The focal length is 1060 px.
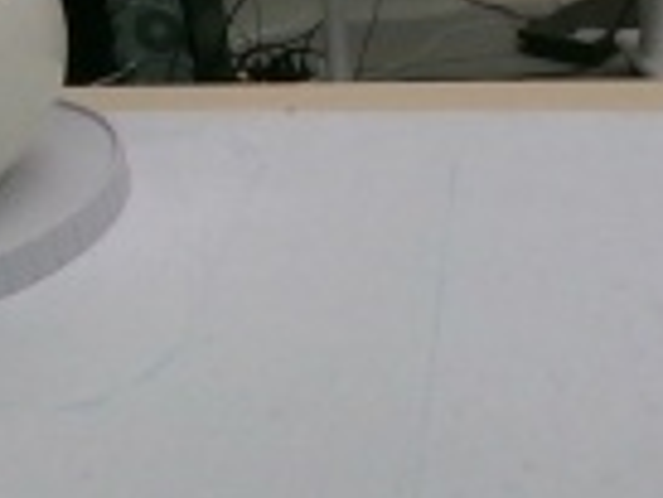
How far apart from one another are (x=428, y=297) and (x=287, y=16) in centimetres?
242.4

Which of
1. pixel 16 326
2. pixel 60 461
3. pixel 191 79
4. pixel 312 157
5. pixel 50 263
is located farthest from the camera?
pixel 191 79

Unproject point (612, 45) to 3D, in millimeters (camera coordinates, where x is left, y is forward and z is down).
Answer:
(-553, 2186, -411)

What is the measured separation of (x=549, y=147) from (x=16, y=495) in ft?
0.772

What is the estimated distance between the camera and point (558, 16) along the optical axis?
2339 mm

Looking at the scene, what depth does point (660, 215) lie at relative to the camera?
353 mm

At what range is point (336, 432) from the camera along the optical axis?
0.880ft

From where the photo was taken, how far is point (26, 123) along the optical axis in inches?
13.35

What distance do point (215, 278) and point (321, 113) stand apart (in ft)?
0.434

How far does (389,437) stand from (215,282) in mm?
91

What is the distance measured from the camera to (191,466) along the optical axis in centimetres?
25.9

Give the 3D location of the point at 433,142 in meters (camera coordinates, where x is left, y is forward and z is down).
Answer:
(-0.037, 0.411, -0.041)

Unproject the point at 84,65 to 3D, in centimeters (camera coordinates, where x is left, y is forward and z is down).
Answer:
(45.1, 186.5, -33.5)

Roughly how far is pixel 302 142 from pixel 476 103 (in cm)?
7.9

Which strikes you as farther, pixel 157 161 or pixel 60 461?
pixel 157 161

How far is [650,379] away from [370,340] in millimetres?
73

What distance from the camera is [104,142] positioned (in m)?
0.399

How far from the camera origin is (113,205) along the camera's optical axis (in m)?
0.370

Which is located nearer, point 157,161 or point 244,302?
point 244,302

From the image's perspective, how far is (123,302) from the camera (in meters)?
0.324

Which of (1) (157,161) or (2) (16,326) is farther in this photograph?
(1) (157,161)

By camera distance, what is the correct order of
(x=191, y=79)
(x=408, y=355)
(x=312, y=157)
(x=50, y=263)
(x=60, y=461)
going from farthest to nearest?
1. (x=191, y=79)
2. (x=312, y=157)
3. (x=50, y=263)
4. (x=408, y=355)
5. (x=60, y=461)

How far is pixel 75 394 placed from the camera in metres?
0.285
